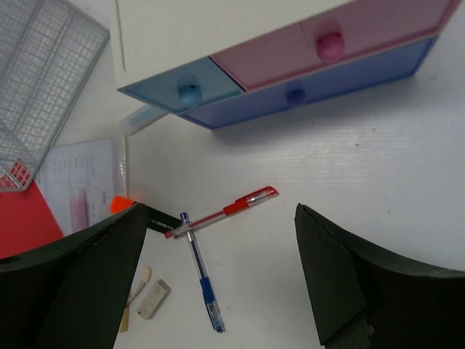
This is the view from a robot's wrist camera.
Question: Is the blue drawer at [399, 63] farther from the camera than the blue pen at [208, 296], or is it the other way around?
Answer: blue pen

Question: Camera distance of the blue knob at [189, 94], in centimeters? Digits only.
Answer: 23.0

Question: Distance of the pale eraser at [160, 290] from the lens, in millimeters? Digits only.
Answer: 364

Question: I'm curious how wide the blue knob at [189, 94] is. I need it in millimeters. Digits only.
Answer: 18

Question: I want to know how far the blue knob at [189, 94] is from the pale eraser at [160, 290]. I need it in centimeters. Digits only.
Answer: 25.7

